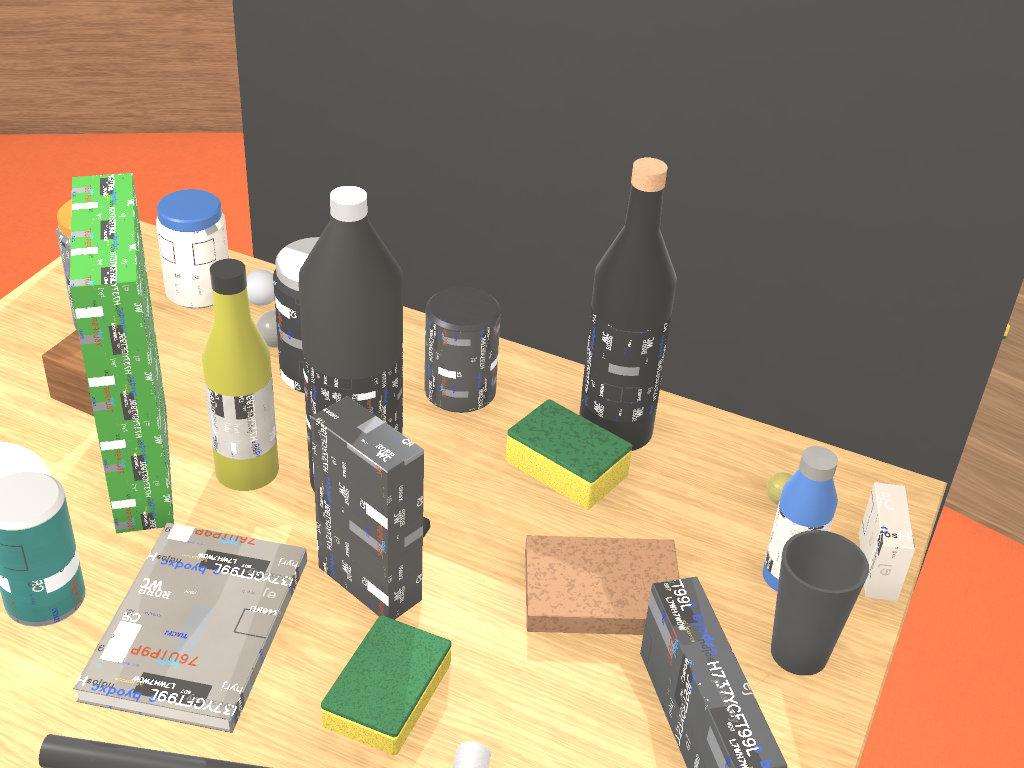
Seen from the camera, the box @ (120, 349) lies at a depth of 1086 millimetres.
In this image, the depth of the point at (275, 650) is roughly 1115 millimetres.
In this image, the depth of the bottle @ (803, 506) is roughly 1130 millimetres.
